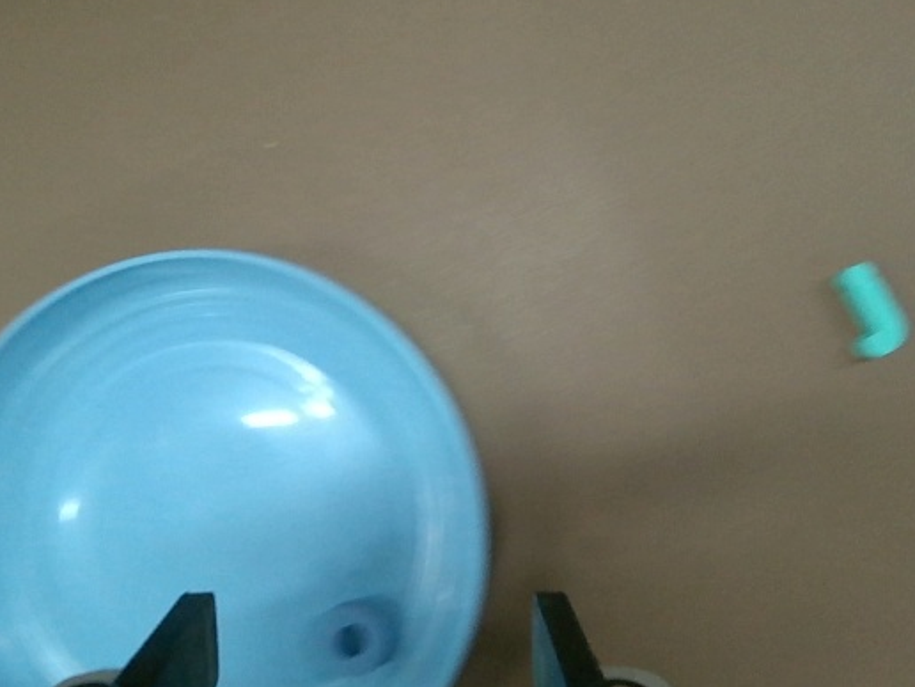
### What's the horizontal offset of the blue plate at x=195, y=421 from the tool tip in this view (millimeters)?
left: 72

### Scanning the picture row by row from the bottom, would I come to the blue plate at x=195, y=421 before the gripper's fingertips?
no

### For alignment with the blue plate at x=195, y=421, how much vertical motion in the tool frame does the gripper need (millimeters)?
up: 30

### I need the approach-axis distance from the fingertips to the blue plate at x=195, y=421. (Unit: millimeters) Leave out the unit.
94

